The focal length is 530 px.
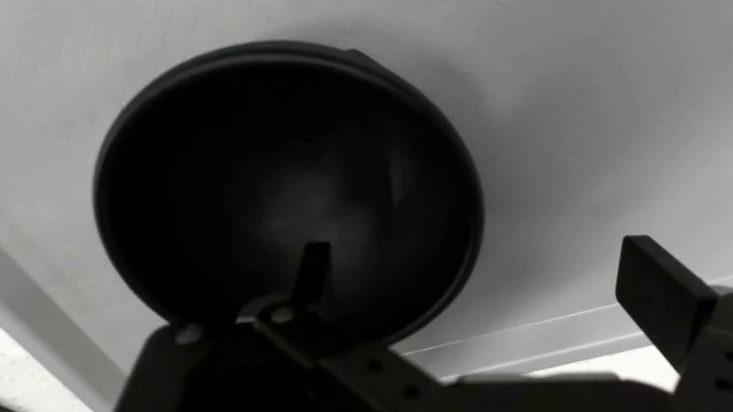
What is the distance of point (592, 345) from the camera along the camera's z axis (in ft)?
0.919

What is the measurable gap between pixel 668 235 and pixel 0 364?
363 millimetres

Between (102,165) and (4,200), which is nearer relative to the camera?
(102,165)

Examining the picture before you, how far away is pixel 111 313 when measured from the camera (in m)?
0.280

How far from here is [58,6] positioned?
19.0cm

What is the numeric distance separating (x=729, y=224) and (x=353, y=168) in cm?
18.5

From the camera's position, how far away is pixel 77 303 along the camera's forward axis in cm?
27.5

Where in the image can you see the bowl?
(268, 155)

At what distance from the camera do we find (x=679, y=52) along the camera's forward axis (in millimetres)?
200

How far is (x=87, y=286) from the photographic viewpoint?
269mm

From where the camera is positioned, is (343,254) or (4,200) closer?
(343,254)

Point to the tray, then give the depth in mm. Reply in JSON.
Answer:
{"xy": [597, 88], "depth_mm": 209}

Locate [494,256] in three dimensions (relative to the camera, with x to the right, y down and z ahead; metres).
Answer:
(0.062, 0.024, 0.258)

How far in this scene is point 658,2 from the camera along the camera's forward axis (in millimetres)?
190

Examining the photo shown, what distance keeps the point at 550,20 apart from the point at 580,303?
0.501ft

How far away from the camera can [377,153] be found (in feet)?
0.621

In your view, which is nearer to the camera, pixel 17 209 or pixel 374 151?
pixel 374 151

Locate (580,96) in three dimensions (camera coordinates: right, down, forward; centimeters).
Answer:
(8.5, -4.4, 21.0)
